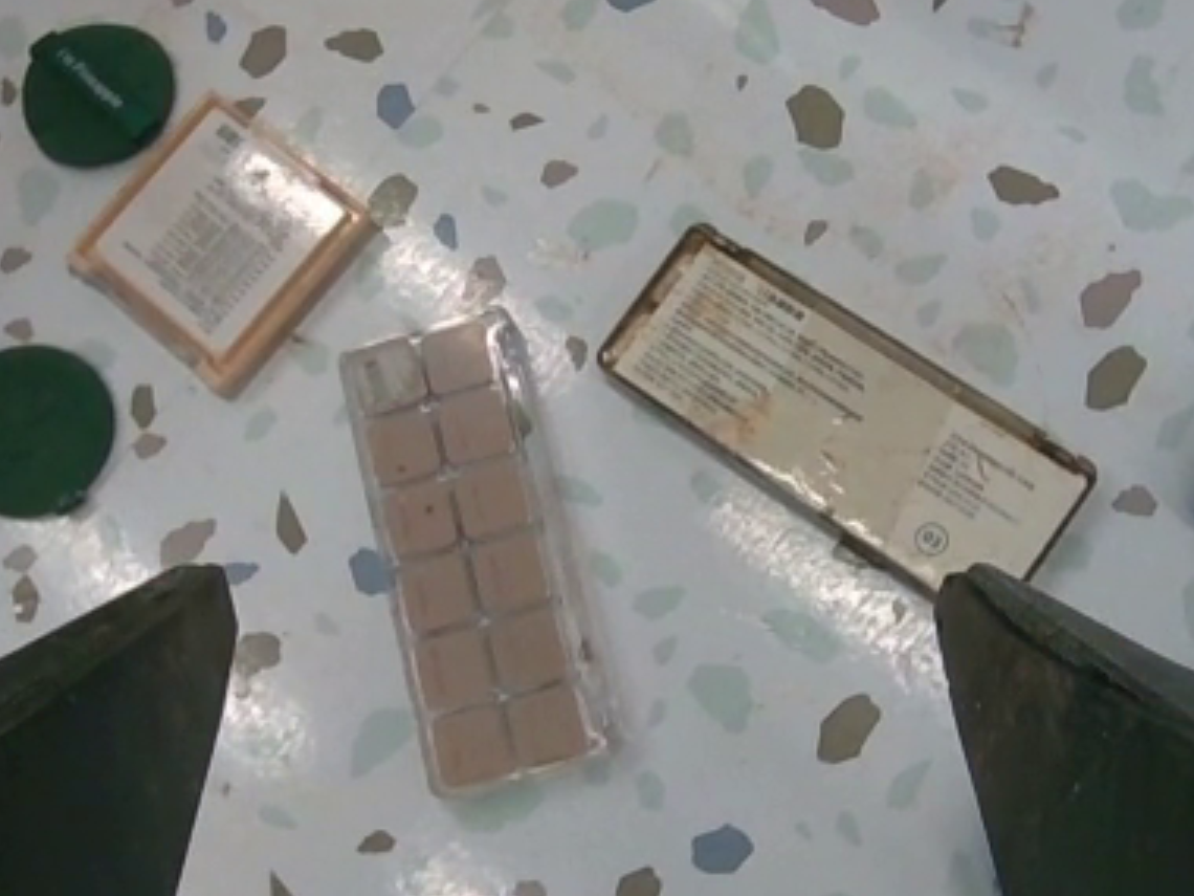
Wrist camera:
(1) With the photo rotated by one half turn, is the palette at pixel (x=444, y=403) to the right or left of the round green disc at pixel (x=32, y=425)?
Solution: left
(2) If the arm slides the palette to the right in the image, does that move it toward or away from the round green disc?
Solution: away from
